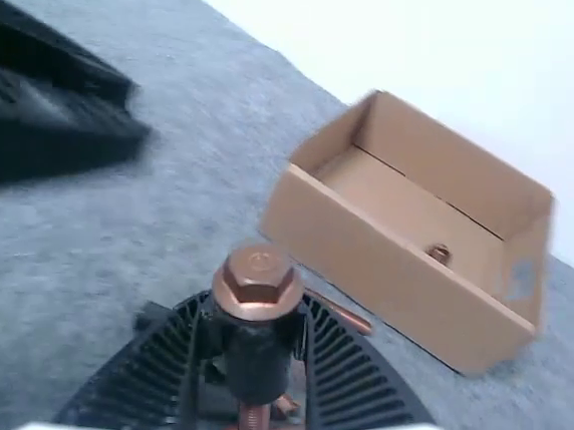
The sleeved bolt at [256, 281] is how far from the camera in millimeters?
97 millimeters
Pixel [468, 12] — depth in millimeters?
423 millimeters
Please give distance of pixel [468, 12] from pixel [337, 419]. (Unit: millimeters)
439 millimeters
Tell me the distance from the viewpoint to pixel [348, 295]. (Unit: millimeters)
329 millimeters
